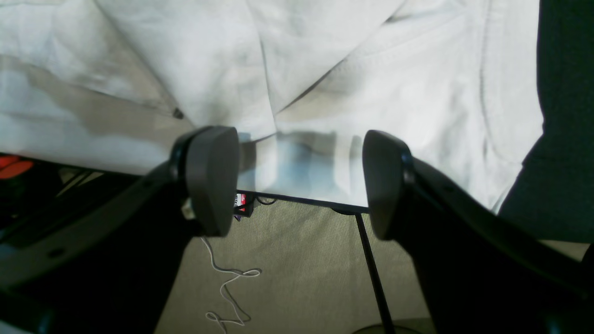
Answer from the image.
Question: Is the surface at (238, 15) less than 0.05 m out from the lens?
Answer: No.

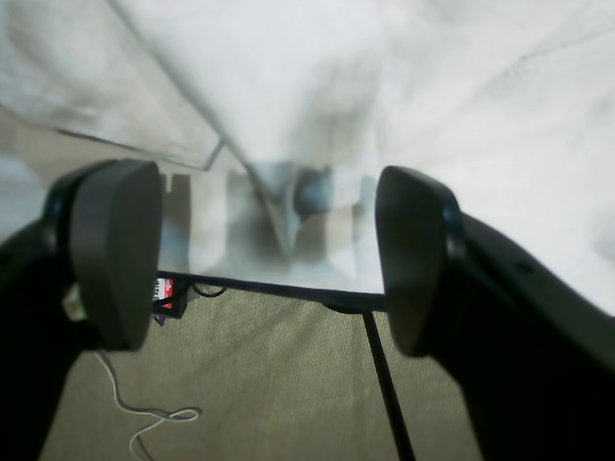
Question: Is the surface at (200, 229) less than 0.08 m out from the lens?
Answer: No.

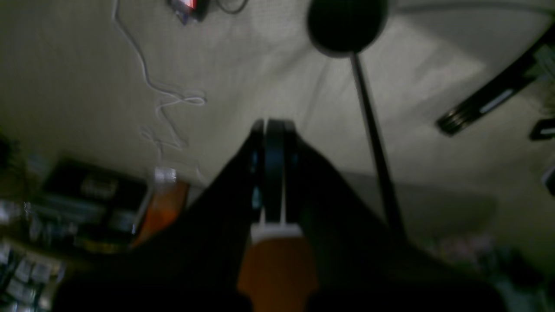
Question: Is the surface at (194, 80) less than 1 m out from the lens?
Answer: Yes.

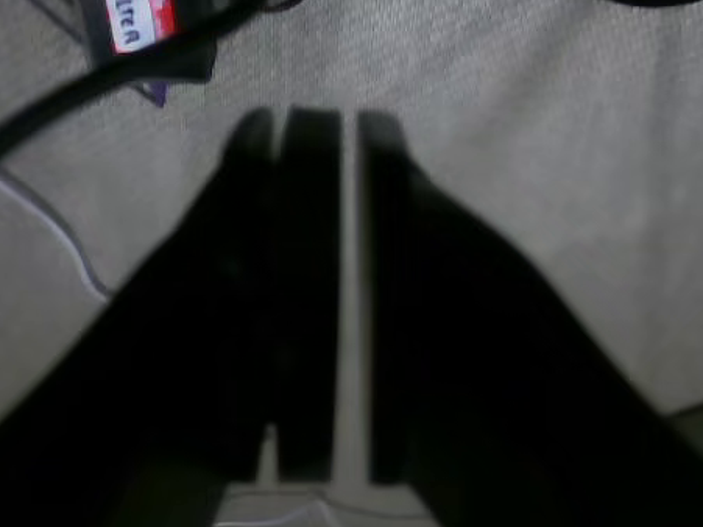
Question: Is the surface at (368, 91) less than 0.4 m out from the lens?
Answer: No.

